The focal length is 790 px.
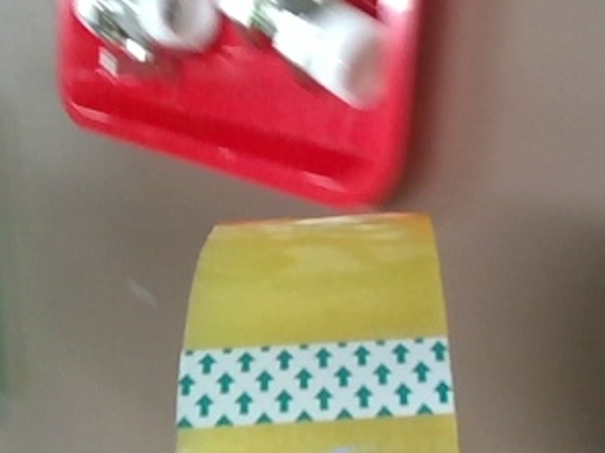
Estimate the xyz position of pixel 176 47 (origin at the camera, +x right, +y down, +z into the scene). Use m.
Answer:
(-0.075, -0.108, 0.488)

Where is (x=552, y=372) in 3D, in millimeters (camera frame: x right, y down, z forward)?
(110, 64, 339)

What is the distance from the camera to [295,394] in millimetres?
144

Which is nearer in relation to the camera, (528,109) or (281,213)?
(528,109)

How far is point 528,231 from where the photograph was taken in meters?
0.340

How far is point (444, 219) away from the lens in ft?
1.229

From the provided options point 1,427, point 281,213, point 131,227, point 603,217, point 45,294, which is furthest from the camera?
point 1,427

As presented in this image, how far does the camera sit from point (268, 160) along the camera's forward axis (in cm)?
43.1

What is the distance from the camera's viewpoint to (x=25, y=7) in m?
0.684

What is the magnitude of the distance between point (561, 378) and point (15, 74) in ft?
1.827

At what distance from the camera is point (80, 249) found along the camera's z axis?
0.656m

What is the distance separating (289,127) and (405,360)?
1.028 ft

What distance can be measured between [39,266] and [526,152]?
50.3 cm

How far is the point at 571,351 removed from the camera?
0.331m

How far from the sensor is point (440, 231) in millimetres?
377

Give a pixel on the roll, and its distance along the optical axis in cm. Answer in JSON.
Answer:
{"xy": [321, 441], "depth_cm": 14.0}

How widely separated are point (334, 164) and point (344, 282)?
25.5cm
